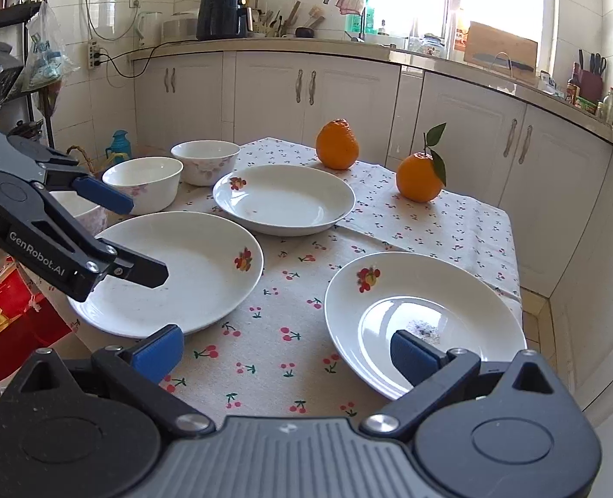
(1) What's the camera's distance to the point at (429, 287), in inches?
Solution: 12.1 inches.
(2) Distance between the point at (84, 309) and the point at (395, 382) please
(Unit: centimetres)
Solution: 24.9 centimetres.
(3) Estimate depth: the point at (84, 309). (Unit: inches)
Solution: 8.3 inches.
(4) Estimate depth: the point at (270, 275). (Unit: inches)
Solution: 12.4 inches.
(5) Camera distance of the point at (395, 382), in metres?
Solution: 0.219 metres.
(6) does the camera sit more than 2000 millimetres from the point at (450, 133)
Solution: No.
